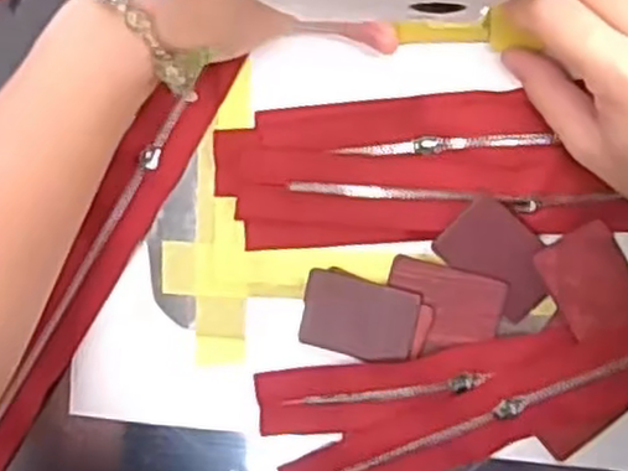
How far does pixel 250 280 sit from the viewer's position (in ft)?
1.31

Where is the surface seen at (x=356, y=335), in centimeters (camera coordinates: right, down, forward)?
(1.9, 4.4, 38.6)

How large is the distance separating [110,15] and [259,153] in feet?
0.30

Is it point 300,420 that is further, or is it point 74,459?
point 74,459

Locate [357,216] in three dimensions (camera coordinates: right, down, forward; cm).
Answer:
(1.9, -0.9, 38.9)

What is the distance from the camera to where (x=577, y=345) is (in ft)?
1.22

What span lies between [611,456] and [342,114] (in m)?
0.20

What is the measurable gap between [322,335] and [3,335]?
5.26 inches

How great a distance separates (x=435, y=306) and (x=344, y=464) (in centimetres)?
8.2

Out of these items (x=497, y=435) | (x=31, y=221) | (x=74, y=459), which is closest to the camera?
(x=31, y=221)

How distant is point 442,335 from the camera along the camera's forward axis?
1.257 ft

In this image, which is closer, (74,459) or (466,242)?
(466,242)

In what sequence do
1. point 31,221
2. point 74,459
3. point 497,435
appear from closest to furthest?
point 31,221, point 497,435, point 74,459

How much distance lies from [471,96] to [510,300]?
0.09 meters

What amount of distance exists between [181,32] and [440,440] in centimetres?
20.7

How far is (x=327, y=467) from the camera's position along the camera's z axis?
393 mm

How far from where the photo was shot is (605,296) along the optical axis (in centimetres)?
36.7

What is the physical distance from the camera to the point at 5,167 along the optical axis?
0.33m

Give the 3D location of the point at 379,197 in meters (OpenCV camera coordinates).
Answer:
(0.029, -0.017, 0.386)

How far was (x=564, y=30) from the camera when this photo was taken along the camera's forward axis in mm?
320

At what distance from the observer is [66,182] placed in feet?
1.16

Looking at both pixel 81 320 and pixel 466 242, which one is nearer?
pixel 466 242

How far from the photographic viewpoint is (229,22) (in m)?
0.35
